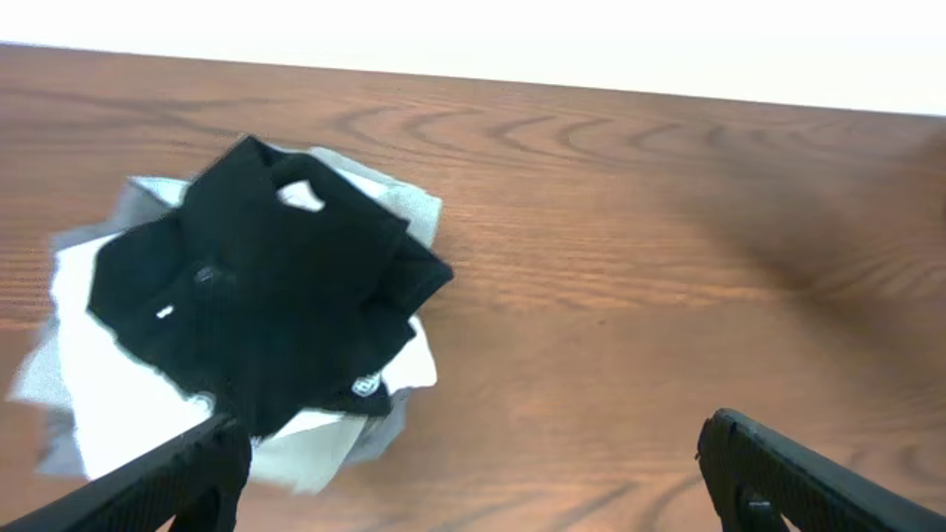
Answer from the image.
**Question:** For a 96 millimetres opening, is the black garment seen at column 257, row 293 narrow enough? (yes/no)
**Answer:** no

